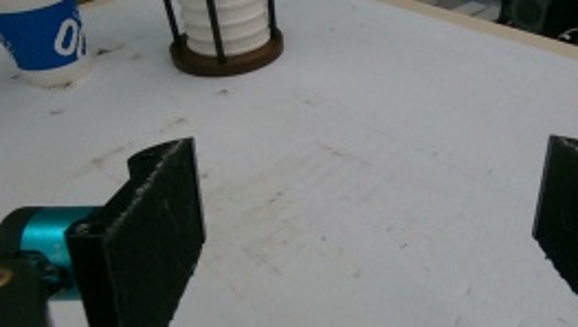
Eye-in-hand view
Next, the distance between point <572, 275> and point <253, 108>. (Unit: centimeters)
31.4
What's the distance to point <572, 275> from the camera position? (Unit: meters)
0.093
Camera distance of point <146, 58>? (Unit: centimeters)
48.2
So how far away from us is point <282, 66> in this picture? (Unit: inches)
17.5
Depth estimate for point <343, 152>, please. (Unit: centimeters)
32.7
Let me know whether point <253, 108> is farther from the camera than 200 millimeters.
yes
